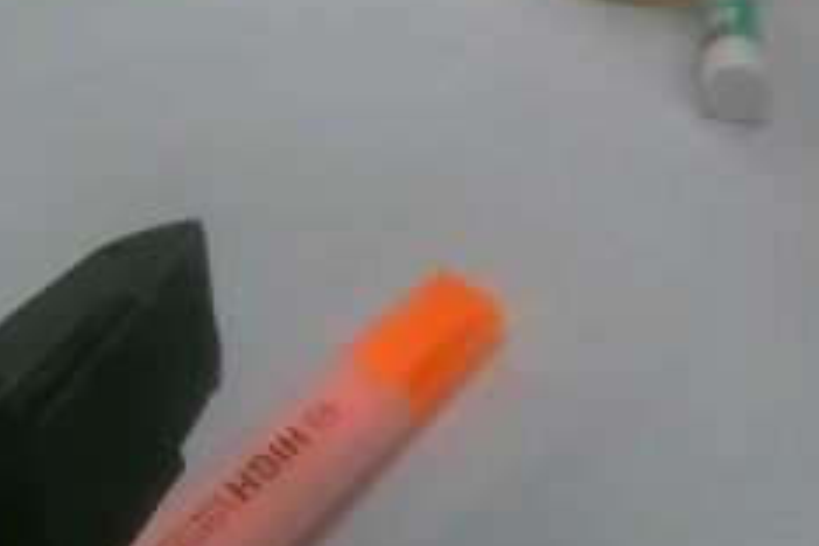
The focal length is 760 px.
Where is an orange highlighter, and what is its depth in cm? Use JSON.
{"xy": [229, 526], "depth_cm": 15.1}
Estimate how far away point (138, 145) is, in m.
0.267
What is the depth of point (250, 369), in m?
0.198
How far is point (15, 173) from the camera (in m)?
0.250
